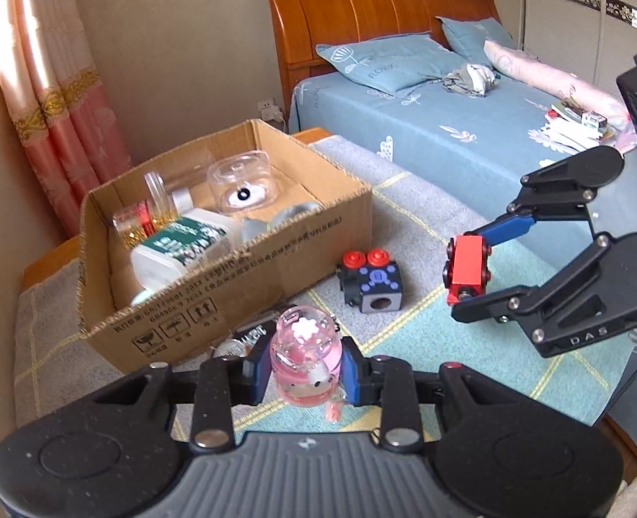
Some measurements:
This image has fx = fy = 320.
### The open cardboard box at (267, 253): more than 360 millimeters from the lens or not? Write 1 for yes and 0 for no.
0

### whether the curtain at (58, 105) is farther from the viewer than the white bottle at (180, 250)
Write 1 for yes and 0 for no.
1

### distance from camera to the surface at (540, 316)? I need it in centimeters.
14 centimeters.

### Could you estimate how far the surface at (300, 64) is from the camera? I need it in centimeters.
115 centimeters.

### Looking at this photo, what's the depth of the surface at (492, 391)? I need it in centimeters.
7 centimeters.

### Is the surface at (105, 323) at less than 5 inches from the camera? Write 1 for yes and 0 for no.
0

